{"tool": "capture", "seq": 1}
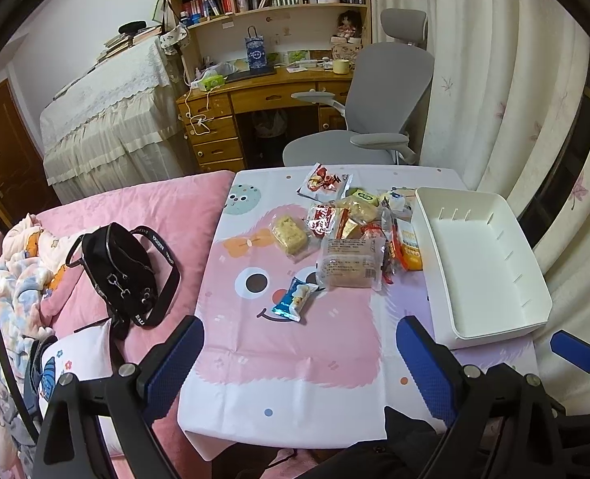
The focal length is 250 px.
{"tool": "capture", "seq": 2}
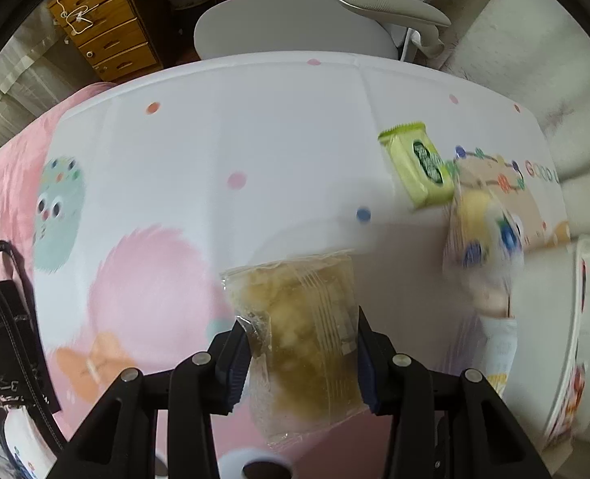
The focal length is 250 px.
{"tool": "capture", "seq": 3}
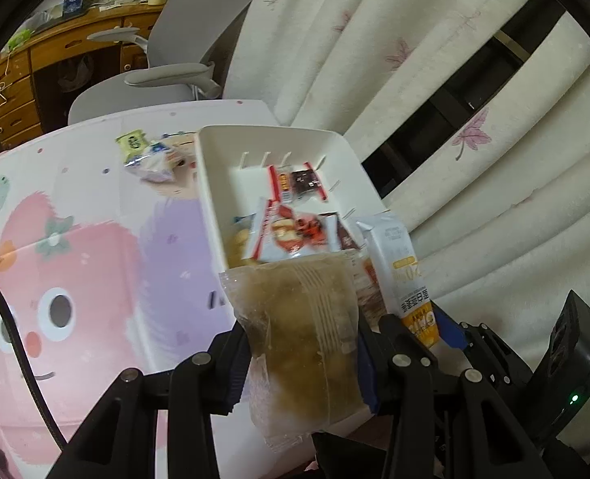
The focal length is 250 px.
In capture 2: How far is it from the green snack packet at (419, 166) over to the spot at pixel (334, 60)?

13.1 centimeters.

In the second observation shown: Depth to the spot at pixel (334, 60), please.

18.8 centimeters.

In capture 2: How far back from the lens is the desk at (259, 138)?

17.1 centimeters.

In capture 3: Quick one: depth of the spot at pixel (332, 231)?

30.9 centimeters.

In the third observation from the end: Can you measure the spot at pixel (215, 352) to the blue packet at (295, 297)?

16.8 centimeters.

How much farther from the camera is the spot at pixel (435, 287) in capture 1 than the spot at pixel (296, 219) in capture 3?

6.9 centimeters.

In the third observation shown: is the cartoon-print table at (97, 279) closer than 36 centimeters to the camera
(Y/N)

Y.

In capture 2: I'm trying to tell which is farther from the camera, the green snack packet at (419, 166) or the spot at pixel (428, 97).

The spot at pixel (428, 97).

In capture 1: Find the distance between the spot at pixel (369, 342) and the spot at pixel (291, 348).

12.6 centimeters.

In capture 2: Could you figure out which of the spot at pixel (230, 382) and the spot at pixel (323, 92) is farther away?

The spot at pixel (323, 92).

